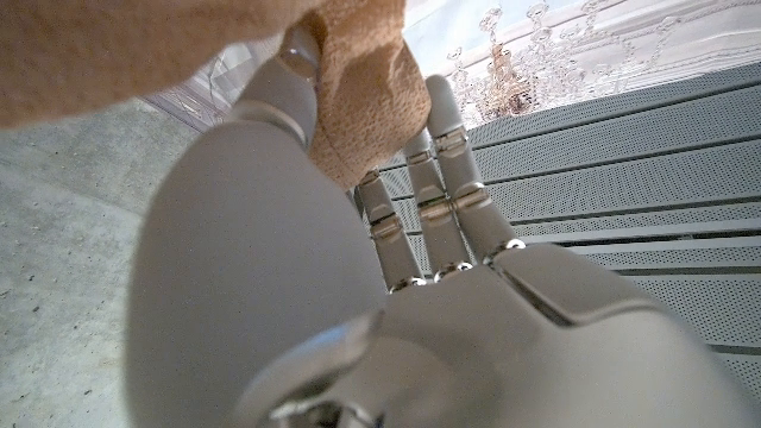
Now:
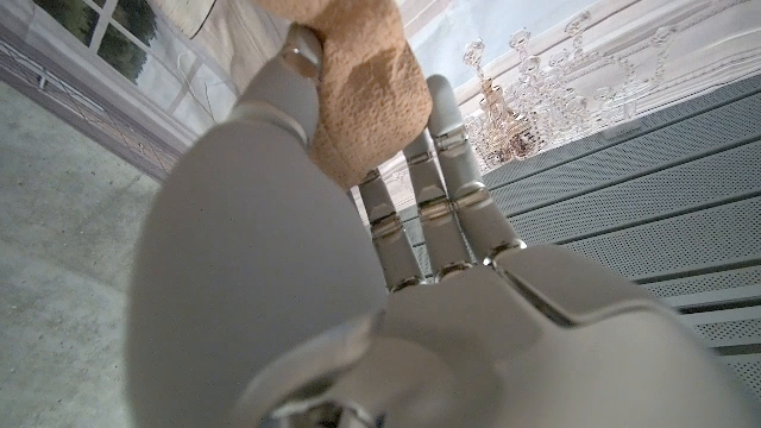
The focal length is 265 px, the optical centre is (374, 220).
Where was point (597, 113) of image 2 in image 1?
[591, 86]
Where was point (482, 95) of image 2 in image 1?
[490, 59]
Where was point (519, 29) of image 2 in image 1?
[538, 2]
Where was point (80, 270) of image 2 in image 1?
[85, 192]
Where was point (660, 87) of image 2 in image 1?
[651, 70]
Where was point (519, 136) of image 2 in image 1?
[517, 96]
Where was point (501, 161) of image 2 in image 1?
[497, 116]
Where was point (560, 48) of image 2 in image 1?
[573, 23]
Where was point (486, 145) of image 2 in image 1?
[486, 103]
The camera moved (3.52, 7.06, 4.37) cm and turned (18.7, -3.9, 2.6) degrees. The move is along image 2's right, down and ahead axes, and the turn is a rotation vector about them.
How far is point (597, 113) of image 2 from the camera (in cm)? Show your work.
Match in image 1: (591, 86)
Lens distortion: small, but non-square pixels can throw off triangulation
Depth by eye ≈ 37.3 cm
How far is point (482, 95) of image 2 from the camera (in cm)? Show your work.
Match in image 1: (490, 59)
Lens distortion: small, but non-square pixels can throw off triangulation
Depth by eye ≈ 36.6 cm
